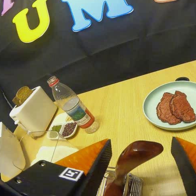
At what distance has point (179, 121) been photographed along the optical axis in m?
0.263

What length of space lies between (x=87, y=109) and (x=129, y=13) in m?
0.542

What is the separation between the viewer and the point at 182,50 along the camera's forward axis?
52.1 cm

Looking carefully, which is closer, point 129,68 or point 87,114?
point 87,114

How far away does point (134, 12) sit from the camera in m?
0.487

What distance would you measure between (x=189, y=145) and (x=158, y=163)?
166 millimetres

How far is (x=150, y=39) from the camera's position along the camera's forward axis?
54.6 cm

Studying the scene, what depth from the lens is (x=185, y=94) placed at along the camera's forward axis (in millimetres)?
315

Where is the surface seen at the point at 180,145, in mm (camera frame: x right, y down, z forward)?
(79, 59, 104)

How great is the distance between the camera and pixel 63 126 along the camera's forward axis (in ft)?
1.678

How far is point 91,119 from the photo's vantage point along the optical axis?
15.96 inches

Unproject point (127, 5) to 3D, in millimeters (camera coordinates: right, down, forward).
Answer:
(102, -517, 475)

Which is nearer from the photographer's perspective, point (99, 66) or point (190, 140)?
point (190, 140)

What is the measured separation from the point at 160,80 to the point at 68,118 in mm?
421

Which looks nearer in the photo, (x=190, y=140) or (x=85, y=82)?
(x=190, y=140)

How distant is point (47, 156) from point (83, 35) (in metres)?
0.652

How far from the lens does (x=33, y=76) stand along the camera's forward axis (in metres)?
0.848
